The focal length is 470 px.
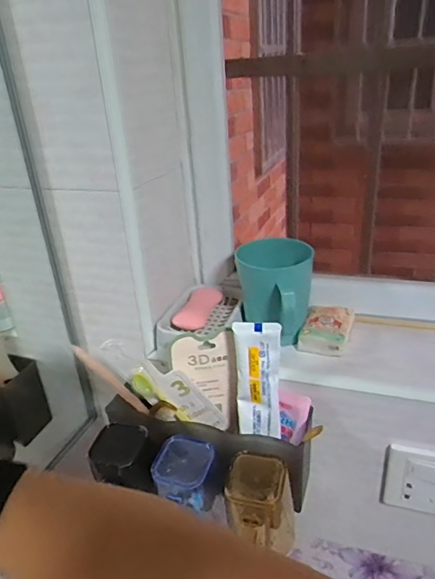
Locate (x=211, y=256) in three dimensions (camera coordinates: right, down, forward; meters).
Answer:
(-0.007, -0.042, 0.615)

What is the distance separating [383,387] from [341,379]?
0.04 m

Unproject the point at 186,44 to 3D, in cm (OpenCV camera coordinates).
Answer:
(-3.4, -26.6, 51.9)

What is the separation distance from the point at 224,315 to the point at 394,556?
1.215 feet

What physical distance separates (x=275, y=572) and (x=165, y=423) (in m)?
0.26

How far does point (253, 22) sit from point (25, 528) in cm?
165.7

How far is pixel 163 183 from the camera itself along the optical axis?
0.57m

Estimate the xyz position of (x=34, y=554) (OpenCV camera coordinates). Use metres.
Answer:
(-0.116, 0.168, 0.291)

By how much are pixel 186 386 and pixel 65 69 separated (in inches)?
13.01

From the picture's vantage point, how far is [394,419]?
48.2 centimetres

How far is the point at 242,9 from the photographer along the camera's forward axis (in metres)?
1.57

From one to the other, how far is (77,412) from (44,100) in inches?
15.68

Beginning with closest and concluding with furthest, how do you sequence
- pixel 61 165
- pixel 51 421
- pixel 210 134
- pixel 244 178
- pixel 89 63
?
pixel 89 63 < pixel 61 165 < pixel 210 134 < pixel 51 421 < pixel 244 178

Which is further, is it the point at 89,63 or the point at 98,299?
the point at 98,299

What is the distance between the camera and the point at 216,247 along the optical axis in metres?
0.60

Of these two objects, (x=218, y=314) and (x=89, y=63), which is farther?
(x=218, y=314)

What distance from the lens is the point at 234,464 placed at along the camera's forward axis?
45.2 centimetres

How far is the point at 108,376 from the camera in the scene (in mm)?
488

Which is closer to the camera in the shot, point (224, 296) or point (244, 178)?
point (224, 296)

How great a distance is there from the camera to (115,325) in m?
0.56

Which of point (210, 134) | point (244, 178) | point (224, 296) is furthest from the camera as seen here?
point (244, 178)

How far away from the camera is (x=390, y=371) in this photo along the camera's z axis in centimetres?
50.0

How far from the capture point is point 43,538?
0.29 meters
